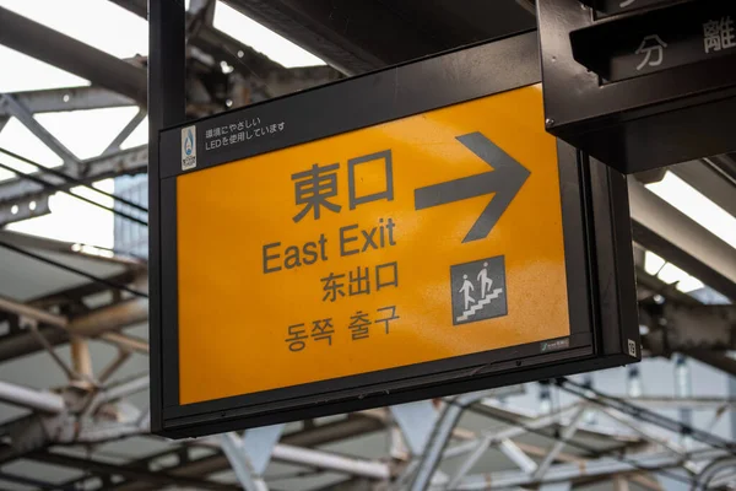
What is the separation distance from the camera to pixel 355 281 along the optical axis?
4.30 meters

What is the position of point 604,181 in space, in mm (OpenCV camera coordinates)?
(680, -185, 4008)

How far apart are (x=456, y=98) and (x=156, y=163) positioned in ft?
4.00

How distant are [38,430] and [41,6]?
277 inches

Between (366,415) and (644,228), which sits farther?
(366,415)

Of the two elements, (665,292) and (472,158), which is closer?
(472,158)

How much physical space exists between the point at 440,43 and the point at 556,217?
1752 millimetres

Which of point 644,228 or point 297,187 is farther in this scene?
point 644,228

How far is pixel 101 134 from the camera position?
31.8 ft

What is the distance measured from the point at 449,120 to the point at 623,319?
2.92 ft

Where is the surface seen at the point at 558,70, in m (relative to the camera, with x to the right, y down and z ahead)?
(0.47, -0.43, 3.43)

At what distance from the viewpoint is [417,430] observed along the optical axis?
1374cm

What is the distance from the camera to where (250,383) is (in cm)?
453

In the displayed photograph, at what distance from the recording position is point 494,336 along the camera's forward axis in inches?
159

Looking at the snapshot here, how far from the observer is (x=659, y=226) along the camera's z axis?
8.31 m

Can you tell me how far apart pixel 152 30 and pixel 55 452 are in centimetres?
1132

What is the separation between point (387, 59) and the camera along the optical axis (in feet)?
18.7

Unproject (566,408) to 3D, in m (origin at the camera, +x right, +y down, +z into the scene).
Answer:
(2.34, 1.92, 16.41)

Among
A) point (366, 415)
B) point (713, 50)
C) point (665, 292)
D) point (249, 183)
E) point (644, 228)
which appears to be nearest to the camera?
point (713, 50)

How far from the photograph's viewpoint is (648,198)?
8.27m

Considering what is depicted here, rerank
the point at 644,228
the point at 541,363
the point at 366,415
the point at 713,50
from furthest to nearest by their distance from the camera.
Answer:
the point at 366,415
the point at 644,228
the point at 541,363
the point at 713,50

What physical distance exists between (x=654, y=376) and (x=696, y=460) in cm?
512

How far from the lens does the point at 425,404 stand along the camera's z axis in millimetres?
13602
